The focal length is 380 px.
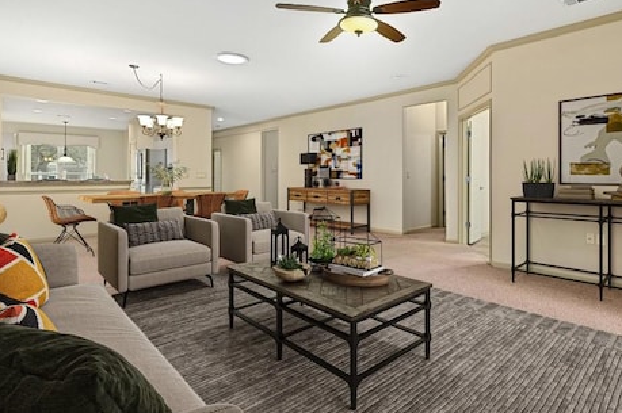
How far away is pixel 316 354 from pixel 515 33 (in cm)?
362

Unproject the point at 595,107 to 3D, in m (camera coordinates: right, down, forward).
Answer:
(2.70, -0.94, 3.24)

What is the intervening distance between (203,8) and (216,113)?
5.55m

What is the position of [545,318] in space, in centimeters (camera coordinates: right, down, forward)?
(176, 84, 269)

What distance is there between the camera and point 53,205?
18.9 ft

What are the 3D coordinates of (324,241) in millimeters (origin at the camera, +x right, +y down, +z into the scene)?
(104, 226, 2518)

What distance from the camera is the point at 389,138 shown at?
6.78 metres

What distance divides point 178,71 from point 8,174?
4978 millimetres

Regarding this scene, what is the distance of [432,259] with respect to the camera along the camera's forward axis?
476 centimetres

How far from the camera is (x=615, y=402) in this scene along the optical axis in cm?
171

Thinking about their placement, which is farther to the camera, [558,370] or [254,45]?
[254,45]

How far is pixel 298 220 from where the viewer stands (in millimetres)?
4555

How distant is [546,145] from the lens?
3.63 metres

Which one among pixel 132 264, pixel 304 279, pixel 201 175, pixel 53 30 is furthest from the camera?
pixel 201 175

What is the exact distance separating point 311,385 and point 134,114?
8.13 m

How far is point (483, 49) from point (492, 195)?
1.73 metres

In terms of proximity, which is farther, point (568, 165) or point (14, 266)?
point (568, 165)

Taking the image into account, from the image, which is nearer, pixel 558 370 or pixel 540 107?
pixel 558 370

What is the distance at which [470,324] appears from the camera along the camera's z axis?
2.66m

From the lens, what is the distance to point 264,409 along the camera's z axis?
1860mm

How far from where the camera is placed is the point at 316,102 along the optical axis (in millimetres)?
7433

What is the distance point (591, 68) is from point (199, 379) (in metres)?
4.09

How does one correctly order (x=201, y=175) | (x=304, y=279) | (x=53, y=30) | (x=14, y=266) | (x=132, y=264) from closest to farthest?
(x=14, y=266), (x=304, y=279), (x=132, y=264), (x=53, y=30), (x=201, y=175)
